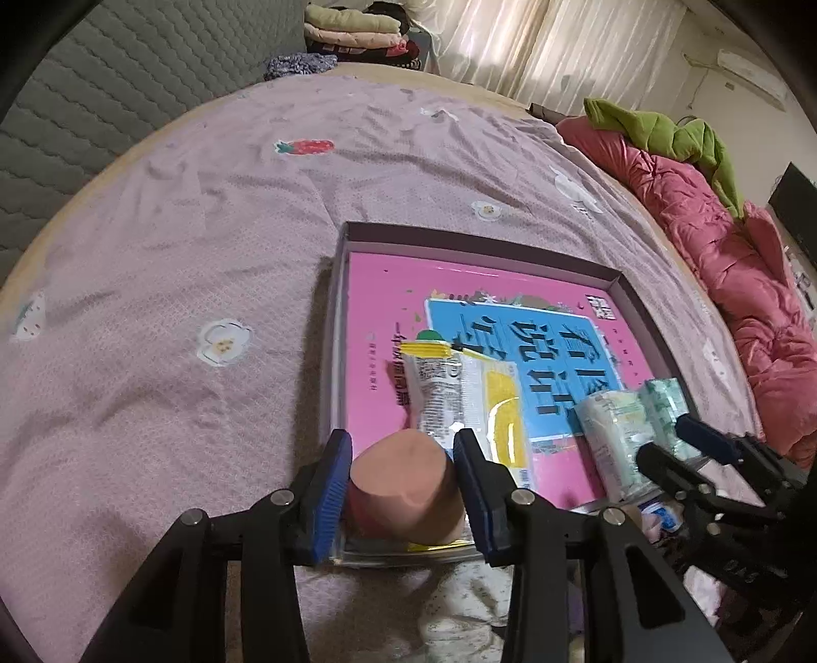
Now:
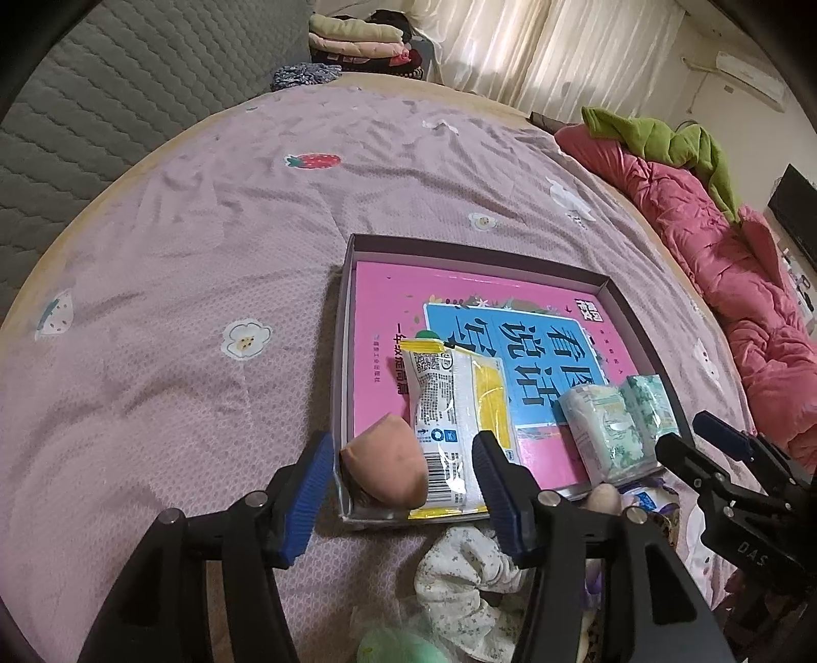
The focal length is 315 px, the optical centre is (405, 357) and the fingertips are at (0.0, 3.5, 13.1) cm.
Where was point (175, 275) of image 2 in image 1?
[151, 270]
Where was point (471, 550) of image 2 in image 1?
[482, 587]
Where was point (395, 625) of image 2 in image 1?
out of view
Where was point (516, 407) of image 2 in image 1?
[530, 418]
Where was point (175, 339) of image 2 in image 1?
[148, 343]
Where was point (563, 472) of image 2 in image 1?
[580, 488]
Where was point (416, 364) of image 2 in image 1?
[419, 371]
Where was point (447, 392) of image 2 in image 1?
[455, 404]
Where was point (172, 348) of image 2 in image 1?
[145, 352]
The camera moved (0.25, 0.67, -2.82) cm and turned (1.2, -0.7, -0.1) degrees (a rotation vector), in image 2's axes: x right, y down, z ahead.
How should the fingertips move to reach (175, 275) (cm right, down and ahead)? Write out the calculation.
Match in image 1: (151, 270)
Lens distortion: too large to triangulate
Depth by eye: about 21.1 cm
Right of the camera: about -19.8 cm
Down from the camera: about -7.0 cm
Offset = (right, down, depth) - fingertips = (-19.8, -7.0, 21.1) - (0.0, 3.5, 13.1) = (-19.8, -10.5, 8.0) cm
Between the fingers? no
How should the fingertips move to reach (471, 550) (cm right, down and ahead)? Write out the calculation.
Match in image 1: (482, 587)
Lens distortion: too large to triangulate
Depth by eye: about 13.4 cm
Right of the camera: about 3.3 cm
Down from the camera: about 9.7 cm
Offset = (right, down, depth) - fingertips = (3.3, 9.7, 13.4) - (0.0, 3.5, 13.1) = (3.3, 6.2, 0.3) cm
Between the fingers? no
